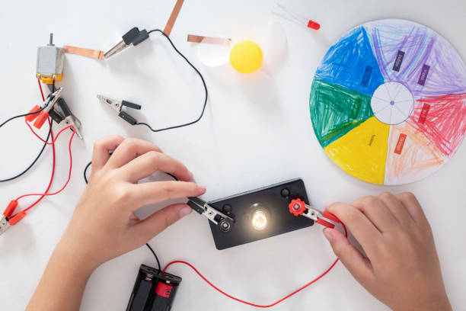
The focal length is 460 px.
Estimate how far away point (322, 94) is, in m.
0.346
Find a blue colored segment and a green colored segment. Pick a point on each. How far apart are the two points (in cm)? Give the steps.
Blue colored segment: pixel (352, 64), depth ≈ 34.2 cm
Green colored segment: pixel (336, 110), depth ≈ 34.5 cm
Gap across the image ≈ 3.6 cm
Depth gap = 34.5 − 34.2 = 0.3 cm
Straight-line distance = √(gap across the image² + depth gap²) = √(3.6² + 0.3²) = 3.6 cm
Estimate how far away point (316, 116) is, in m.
0.348
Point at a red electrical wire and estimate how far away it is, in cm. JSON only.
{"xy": [247, 302], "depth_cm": 35.5}
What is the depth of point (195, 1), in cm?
35.3
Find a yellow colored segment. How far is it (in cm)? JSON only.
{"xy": [362, 151], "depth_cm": 34.6}
